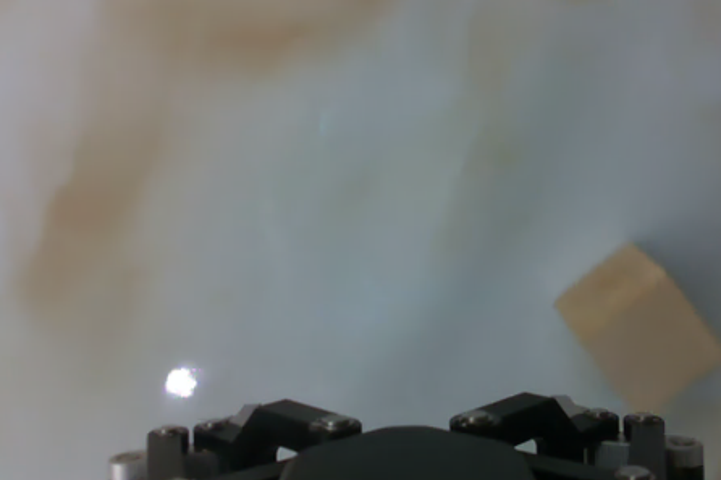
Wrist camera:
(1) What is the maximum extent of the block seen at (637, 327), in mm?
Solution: 82 mm
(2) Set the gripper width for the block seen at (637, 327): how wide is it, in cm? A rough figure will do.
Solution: 6 cm
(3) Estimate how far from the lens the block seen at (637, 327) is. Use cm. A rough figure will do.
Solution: 38 cm
